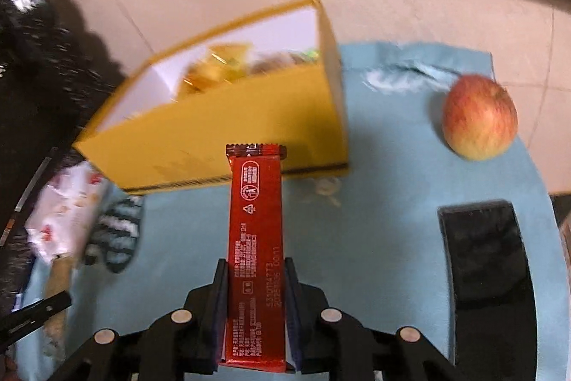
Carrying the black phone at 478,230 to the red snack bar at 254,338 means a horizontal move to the left in the frame.
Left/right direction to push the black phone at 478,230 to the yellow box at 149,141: left.
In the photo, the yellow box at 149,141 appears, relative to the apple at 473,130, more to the left.
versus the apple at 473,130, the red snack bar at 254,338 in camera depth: closer
